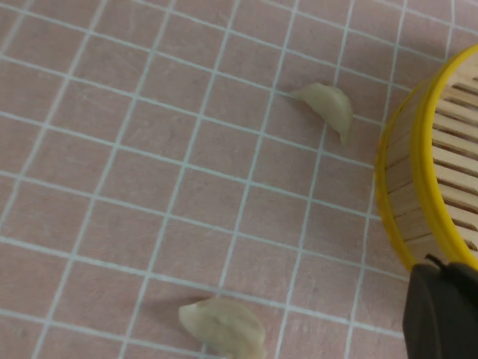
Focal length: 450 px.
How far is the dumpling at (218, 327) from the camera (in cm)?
31.3
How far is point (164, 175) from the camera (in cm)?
33.2
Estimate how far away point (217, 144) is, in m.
0.35
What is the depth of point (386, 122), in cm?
39.5
